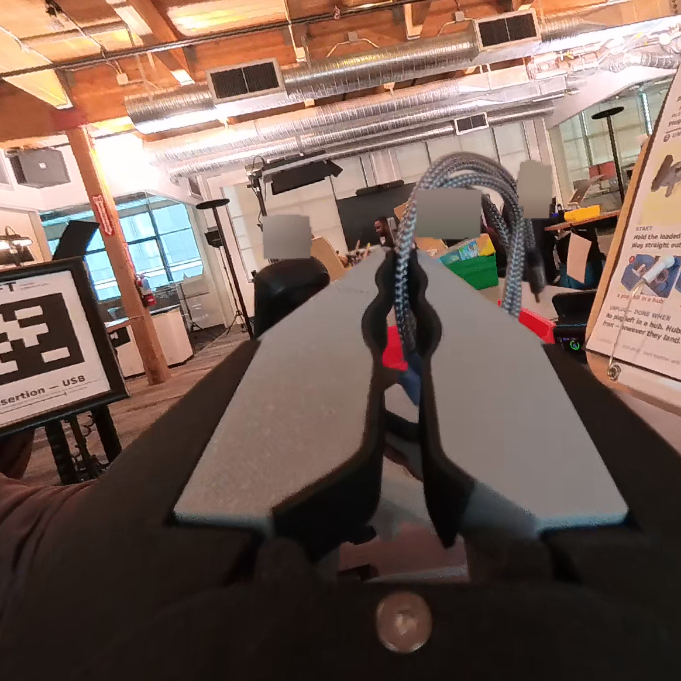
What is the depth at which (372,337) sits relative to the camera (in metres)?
0.10

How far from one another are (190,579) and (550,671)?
0.136 feet

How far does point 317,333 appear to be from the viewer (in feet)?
0.33

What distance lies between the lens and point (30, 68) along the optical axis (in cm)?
408.6

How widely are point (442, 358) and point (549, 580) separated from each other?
42 mm

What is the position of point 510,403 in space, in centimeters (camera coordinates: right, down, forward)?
(3.0, 1.1, 7.9)

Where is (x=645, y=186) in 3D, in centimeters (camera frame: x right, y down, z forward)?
(25.2, -12.6, 34.8)

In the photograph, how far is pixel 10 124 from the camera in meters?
4.98

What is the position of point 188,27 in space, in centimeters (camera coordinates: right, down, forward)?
(-141.8, -301.0, 448.0)

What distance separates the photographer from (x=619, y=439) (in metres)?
0.07

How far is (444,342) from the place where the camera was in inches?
3.71

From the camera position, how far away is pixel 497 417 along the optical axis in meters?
0.08

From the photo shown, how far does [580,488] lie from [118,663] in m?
0.06

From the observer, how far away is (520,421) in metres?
0.08

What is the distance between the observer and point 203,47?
4.76m
